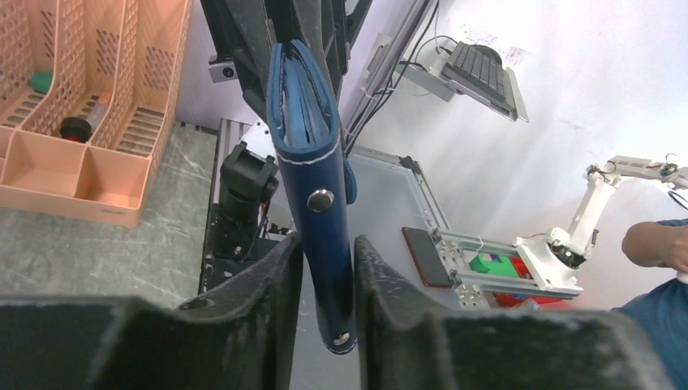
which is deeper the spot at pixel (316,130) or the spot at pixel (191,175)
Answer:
spot at pixel (191,175)
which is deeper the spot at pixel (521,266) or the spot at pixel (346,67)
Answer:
spot at pixel (521,266)
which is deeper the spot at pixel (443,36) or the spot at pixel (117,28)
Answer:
spot at pixel (443,36)
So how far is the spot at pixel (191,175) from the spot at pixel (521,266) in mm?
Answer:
835
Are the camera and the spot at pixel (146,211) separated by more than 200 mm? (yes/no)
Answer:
yes
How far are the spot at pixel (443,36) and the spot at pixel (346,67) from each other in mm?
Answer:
806
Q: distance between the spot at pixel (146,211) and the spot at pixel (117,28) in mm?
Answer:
339
